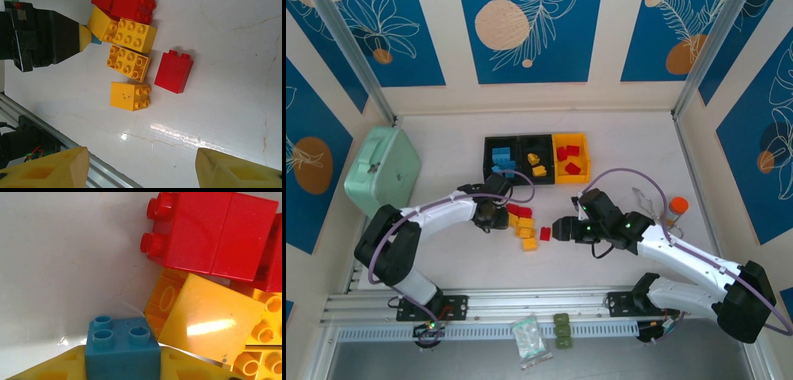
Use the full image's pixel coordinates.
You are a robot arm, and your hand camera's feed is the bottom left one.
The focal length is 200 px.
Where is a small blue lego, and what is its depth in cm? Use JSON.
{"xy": [121, 358], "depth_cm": 8.1}
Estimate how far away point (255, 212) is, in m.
0.073
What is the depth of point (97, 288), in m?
0.107
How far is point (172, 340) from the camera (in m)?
0.083
